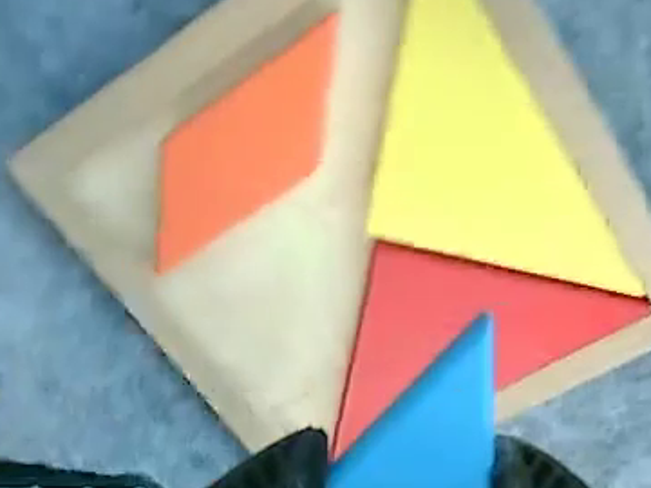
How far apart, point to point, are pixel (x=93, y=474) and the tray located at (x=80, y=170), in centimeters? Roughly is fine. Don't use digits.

Nine centimetres.

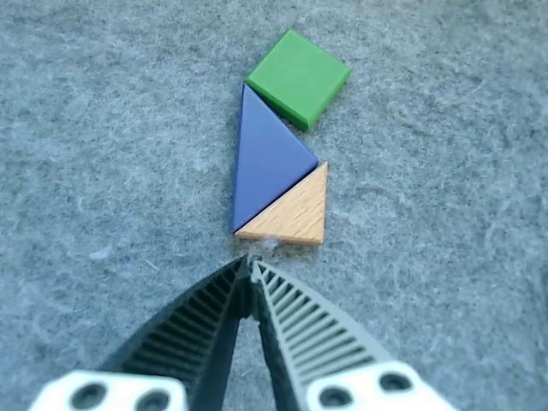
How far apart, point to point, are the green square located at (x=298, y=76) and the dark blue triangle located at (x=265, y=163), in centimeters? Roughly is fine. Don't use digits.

Four centimetres.

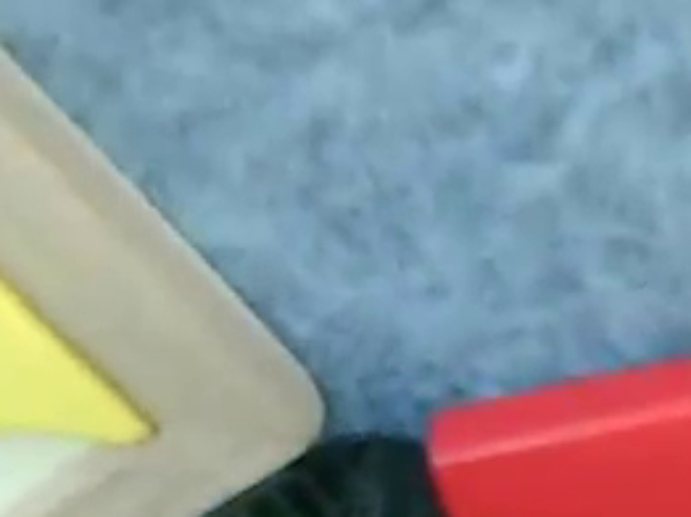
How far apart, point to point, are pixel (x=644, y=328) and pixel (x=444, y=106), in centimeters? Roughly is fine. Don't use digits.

Three centimetres.

